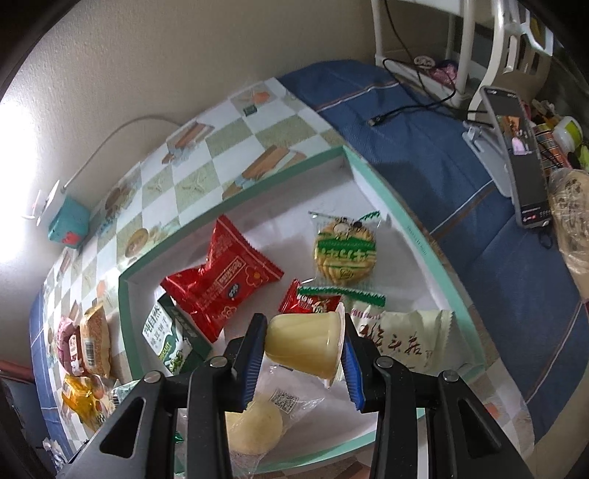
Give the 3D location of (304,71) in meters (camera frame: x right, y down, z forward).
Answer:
(0.012, -0.360, 0.324)

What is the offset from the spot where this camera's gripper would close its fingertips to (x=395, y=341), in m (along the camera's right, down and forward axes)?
(0.067, 0.021, 0.012)

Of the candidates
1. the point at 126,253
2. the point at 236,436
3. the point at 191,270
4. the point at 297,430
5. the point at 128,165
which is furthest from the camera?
the point at 128,165

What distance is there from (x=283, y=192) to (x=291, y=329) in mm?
150

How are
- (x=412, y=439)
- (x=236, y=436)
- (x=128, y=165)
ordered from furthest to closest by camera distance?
1. (x=128, y=165)
2. (x=236, y=436)
3. (x=412, y=439)

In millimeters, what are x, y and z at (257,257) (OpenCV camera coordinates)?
(-34, -2, 190)

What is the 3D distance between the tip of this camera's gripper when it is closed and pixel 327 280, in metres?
0.05

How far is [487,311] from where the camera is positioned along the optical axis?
0.15 meters

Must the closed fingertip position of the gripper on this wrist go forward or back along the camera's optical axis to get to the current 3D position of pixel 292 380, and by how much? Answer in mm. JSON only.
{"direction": "forward", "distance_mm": 34}

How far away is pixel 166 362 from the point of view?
163mm

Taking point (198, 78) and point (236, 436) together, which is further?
point (198, 78)

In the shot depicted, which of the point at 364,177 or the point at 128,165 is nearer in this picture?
the point at 364,177

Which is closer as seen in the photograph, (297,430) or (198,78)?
(297,430)

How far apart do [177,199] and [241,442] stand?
28.1cm

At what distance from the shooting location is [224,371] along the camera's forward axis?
0.07m

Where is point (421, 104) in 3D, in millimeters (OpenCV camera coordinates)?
(184, -232, 242)

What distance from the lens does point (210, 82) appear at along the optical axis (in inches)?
11.38

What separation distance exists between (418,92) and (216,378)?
0.43 metres

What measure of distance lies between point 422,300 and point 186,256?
0.769 feet

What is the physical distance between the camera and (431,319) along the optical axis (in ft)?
0.47

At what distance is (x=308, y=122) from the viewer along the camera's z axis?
257 mm

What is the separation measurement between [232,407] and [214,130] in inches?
14.31

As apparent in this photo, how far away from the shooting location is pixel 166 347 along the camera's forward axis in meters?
0.17

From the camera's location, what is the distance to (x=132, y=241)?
262mm

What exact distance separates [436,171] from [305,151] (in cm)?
15.1

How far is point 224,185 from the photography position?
0.25 m

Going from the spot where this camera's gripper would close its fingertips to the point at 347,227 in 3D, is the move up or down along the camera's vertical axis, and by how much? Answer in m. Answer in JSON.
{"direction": "up", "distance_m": 0.062}
